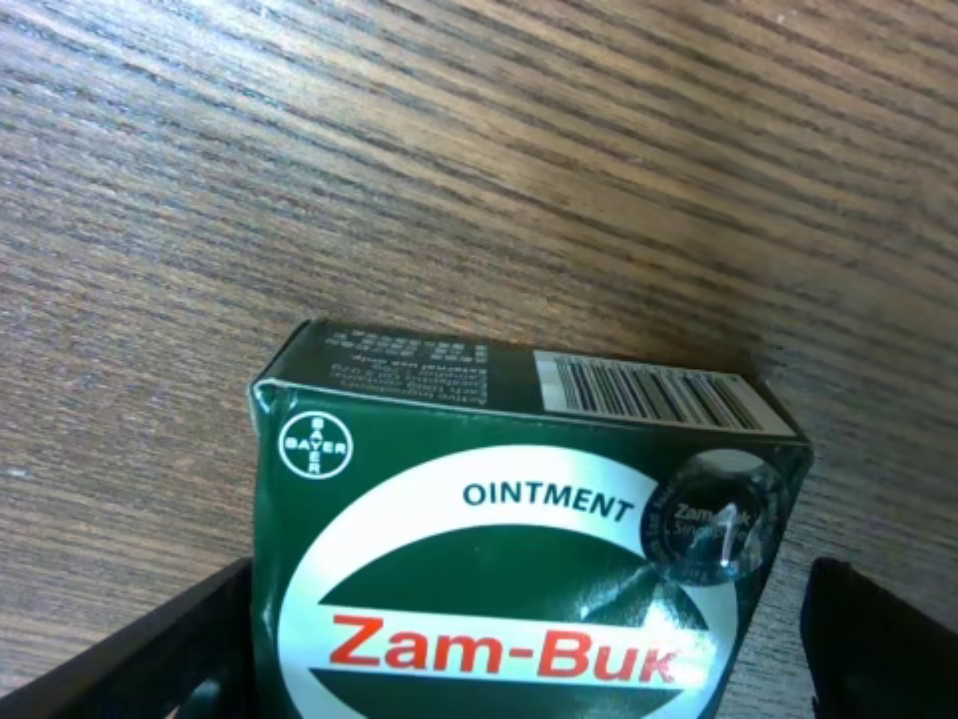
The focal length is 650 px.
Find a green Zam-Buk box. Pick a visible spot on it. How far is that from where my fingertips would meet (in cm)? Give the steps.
Where the fingertips would meet: pixel (538, 590), depth ≈ 9.5 cm
Green Zam-Buk box: pixel (523, 500), depth ≈ 7.0 cm
Ahead = object depth − fingertip depth = 7.0 − 9.5 = -2.5 cm
Right of the fingertips ≈ -0.1 cm
Down from the fingertips ≈ -1.9 cm
Total distance = √(ahead² + right² + down²) = √((-2.5)² + (-0.1)² + (-1.9)²) = 3.1 cm
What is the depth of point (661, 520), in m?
0.071
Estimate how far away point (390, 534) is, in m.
0.070
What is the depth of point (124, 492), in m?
0.098
